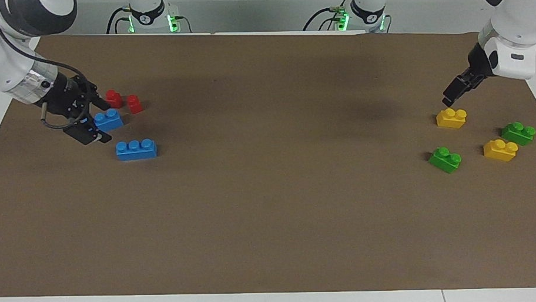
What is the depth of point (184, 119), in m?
1.044
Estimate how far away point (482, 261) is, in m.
0.829
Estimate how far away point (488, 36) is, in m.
0.662
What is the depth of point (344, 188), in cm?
92.7
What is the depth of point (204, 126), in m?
1.028
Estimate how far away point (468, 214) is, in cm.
89.4
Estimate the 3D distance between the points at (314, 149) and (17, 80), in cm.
69.7
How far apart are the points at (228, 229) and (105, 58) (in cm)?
69.1
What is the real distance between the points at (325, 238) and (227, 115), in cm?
43.0
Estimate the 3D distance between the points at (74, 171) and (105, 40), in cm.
47.5
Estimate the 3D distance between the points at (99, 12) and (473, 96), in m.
1.773
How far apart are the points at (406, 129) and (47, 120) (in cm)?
102.3
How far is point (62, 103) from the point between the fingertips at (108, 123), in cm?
13.8
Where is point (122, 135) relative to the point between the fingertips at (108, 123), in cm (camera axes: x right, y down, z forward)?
-4.9, 4.4, 20.7
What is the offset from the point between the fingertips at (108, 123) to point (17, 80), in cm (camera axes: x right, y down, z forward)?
-6.8, -8.2, -19.8
